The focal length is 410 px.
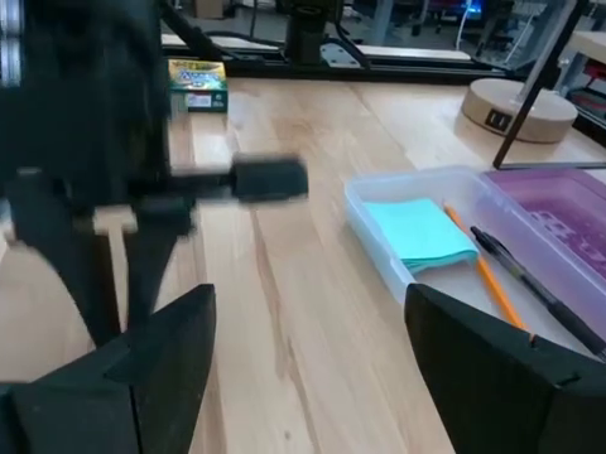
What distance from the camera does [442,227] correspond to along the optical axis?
338mm

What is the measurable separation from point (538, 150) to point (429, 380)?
52.9cm

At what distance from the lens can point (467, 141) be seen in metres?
0.523

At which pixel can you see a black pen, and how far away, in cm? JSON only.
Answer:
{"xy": [533, 294], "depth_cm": 31.4}

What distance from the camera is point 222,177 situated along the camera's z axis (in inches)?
7.39

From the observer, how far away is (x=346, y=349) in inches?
10.17

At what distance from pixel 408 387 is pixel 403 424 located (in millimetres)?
23

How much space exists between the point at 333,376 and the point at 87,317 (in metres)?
0.141

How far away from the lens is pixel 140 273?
180mm

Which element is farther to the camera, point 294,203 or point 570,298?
point 294,203

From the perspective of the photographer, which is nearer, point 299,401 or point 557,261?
point 299,401

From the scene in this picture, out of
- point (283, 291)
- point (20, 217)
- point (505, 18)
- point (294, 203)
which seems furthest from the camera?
point (505, 18)

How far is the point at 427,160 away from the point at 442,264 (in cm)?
18.7

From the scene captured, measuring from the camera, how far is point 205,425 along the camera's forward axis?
20.7 cm

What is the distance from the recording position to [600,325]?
0.939ft

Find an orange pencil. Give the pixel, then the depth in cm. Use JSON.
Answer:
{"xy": [486, 278], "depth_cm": 31.9}

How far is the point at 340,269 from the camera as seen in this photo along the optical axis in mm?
312

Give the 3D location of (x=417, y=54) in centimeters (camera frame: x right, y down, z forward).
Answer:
(19.5, -29.8, 72.2)

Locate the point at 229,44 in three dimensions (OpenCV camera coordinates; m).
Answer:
(-0.115, -0.281, 0.621)
